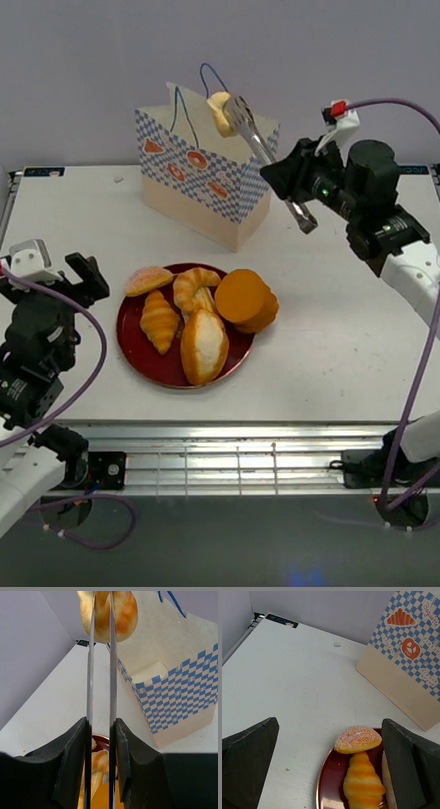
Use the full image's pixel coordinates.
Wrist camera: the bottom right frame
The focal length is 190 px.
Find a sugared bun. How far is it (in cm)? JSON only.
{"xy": [357, 739], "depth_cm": 37.8}
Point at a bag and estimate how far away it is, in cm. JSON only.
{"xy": [431, 656], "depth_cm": 41.6}
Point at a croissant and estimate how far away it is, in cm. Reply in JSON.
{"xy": [363, 784], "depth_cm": 35.5}
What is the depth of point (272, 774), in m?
0.38
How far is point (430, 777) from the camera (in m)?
0.07
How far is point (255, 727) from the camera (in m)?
0.12
